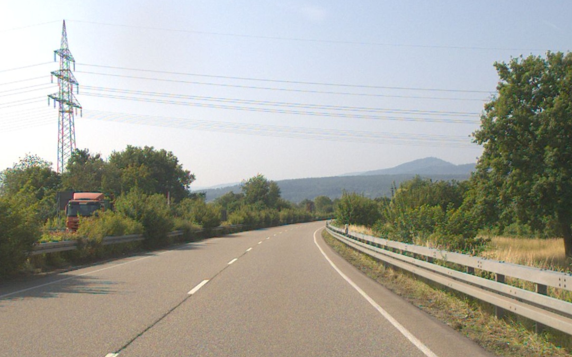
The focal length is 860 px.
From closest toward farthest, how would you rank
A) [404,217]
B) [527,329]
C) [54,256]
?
1. [527,329]
2. [54,256]
3. [404,217]

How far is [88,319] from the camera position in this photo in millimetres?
13517

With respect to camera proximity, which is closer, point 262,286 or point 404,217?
point 262,286

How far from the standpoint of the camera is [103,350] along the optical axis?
10.1m

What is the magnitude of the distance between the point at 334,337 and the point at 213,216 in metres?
61.9

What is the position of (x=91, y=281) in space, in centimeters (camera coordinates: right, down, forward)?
(-508, 256, 2236)

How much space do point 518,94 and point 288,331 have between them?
197 feet

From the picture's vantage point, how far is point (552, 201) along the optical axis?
205 feet

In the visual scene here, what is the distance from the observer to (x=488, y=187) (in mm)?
64901

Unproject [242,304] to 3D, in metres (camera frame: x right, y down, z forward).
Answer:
(-0.80, 2.25, 15.91)

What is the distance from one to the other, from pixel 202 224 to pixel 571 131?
30.3 meters

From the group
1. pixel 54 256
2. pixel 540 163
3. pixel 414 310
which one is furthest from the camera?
pixel 540 163

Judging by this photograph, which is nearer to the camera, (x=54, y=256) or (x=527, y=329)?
(x=527, y=329)

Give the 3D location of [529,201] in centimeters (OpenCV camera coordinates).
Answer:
(1796, 164, 6291)

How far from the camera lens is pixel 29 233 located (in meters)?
21.7

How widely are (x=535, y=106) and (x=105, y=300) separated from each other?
2401 inches

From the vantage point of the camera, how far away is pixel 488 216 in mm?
64069

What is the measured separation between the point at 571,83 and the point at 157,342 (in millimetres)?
59493

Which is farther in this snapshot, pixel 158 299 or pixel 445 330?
pixel 158 299

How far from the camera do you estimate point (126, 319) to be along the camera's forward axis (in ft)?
43.7

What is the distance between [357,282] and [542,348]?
38.4 ft

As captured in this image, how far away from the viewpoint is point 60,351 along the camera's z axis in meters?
10.1

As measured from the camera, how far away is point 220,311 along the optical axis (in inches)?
577
